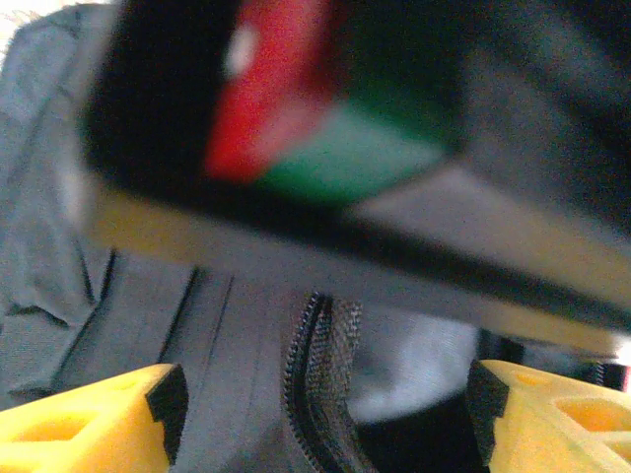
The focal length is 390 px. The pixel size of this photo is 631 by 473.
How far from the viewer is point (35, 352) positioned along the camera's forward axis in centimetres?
23.5

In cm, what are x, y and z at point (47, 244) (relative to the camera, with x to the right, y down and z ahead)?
(-18.0, 0.5, 25.3)

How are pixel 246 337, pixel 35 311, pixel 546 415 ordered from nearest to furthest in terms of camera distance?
pixel 546 415, pixel 246 337, pixel 35 311

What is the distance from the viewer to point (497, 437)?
7.8 centimetres

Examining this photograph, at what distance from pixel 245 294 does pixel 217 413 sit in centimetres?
7.0

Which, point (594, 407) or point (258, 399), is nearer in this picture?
point (594, 407)

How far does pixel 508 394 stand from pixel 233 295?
0.171 m

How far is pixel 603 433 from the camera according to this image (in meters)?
0.061

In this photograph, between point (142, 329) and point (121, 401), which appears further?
point (142, 329)

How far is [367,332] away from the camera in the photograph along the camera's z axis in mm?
250

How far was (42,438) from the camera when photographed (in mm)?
65

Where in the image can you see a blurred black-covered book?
[325, 129]

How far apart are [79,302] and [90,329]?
0.059 feet

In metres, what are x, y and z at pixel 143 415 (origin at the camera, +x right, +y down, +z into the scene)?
(-0.034, 0.034, 0.073)

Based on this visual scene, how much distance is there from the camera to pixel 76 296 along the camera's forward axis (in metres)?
0.233

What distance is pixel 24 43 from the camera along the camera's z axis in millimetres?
288

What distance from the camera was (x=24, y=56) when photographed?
11.24 inches

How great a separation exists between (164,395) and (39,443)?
0.024m
